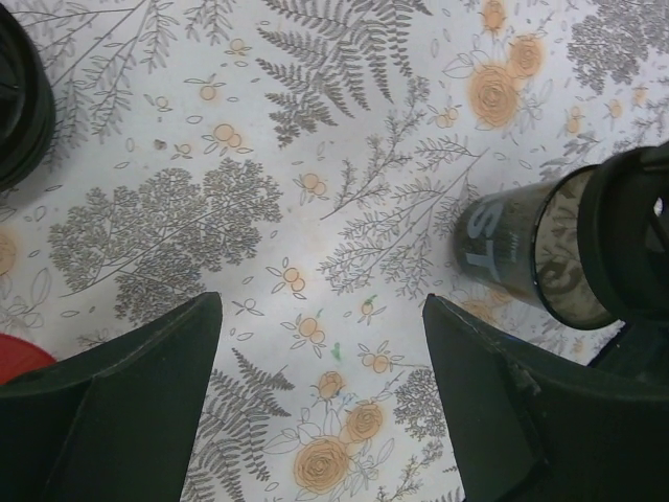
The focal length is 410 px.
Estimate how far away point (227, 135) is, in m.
0.245
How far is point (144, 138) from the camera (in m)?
0.231
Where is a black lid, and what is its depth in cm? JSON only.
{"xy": [623, 230], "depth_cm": 18.1}
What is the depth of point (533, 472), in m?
0.073
